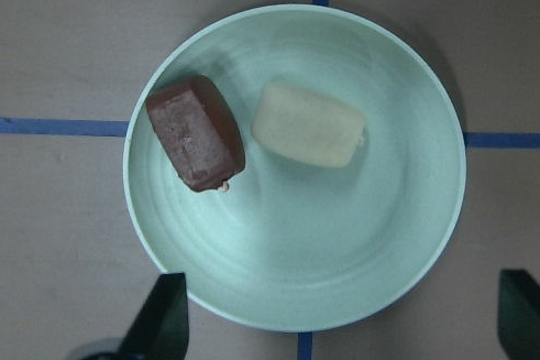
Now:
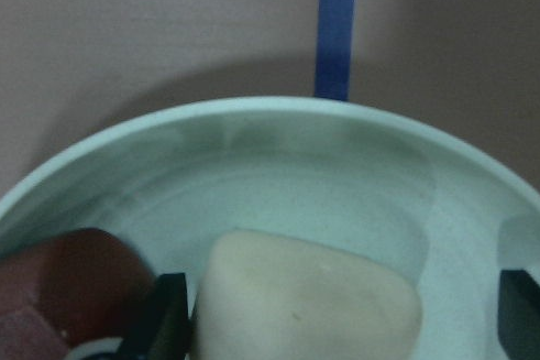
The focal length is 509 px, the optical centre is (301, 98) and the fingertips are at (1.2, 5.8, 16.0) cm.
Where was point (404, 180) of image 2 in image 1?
[356, 57]
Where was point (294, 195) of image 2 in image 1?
[303, 67]
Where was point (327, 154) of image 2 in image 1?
[319, 43]
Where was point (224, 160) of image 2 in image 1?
[269, 47]
